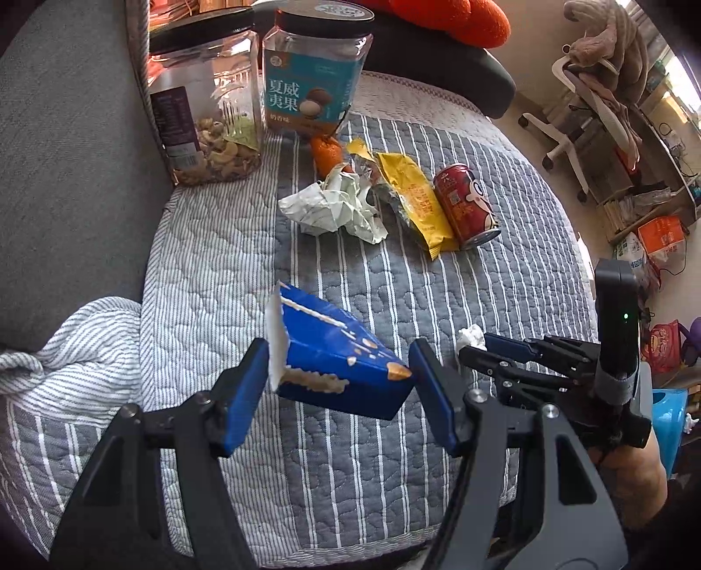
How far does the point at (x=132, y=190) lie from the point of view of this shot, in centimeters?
15.0 centimeters
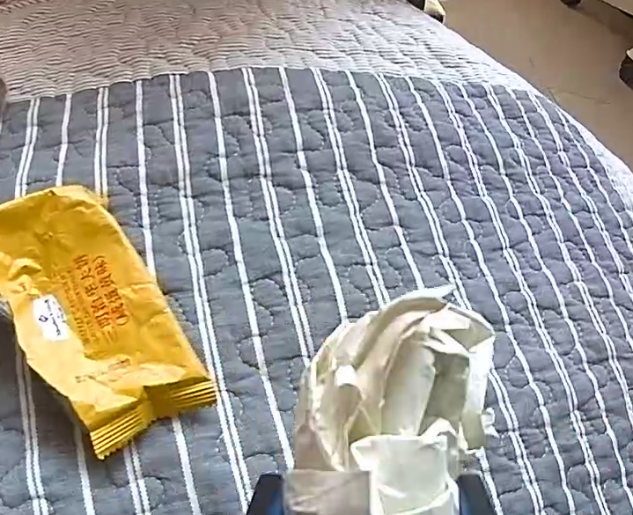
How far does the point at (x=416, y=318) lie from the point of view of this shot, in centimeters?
12.4 centimeters
